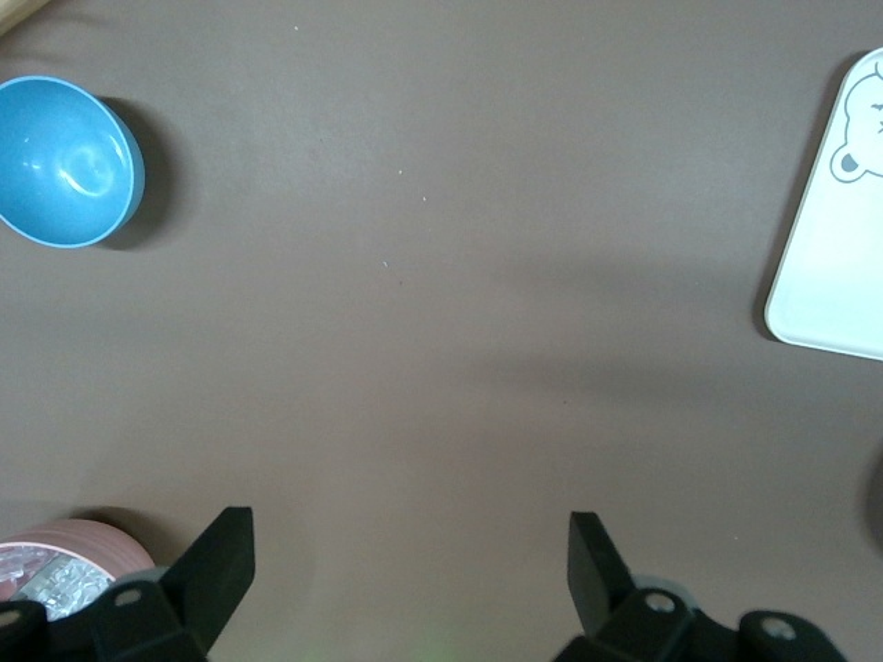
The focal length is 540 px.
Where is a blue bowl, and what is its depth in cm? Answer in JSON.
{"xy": [62, 157], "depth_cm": 47.4}
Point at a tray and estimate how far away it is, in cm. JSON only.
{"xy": [828, 264], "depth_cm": 50.8}
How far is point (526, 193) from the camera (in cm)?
49.6
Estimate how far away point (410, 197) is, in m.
0.498
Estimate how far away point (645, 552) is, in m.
0.593
